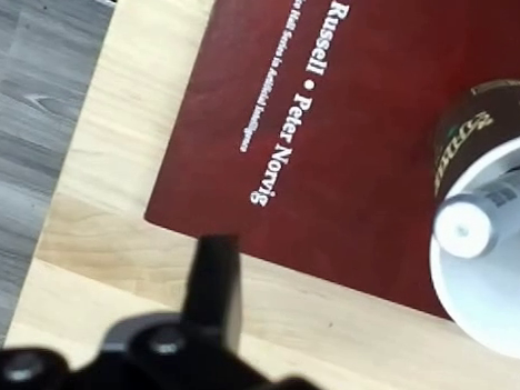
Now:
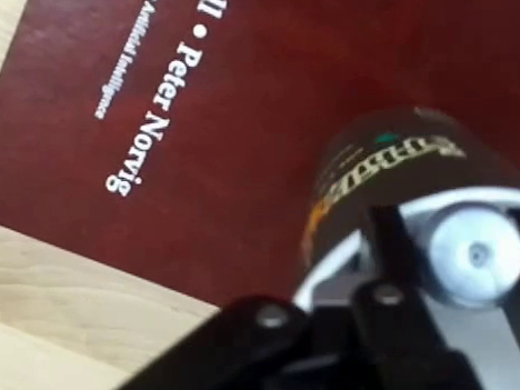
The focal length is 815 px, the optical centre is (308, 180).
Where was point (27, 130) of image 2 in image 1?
[194, 165]
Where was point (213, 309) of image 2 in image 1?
[332, 287]
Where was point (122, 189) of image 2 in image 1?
[262, 201]
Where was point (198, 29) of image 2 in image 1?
[308, 83]
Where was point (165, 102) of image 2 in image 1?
[288, 136]
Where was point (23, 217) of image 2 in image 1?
[194, 226]
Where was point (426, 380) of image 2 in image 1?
on the gripper
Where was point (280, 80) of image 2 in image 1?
[369, 114]
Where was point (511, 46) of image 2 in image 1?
out of view
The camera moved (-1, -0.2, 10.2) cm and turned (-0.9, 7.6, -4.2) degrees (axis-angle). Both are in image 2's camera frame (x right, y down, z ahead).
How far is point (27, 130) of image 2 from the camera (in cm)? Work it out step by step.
Match in image 1: (194, 165)
Lens distortion: small
Without the rotation = (194, 165) rotated by (0.9, -7.6, 4.2) degrees = (83, 139)
Parallax in x = 83 - 27 = 56 px
Pixels from centre = 83 - 308 = -225 px
Depth = (focal length · move right - pixels from centre · move ahead) / parallax = (815 · (-1) - (-225) · 10.2) / 56 = (-815 - (-2295)) / 56 = 1480 / 56 = 26.4 cm
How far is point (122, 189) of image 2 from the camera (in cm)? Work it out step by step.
Match in image 1: (262, 201)
Lens distortion: small
Without the rotation = (262, 201) rotated by (0.9, -7.6, 4.2) degrees = (151, 181)
Parallax in x = 151 - 122 = 29 px
Pixels from centre = 151 - 308 = -157 px
Depth = (focal length · move right - pixels from centre · move ahead) / parallax = (815 · (-1) - (-157) · 10.2) / 29 = (-815 - (-1601.4)) / 29 = 786.4 / 29 = 27.1 cm
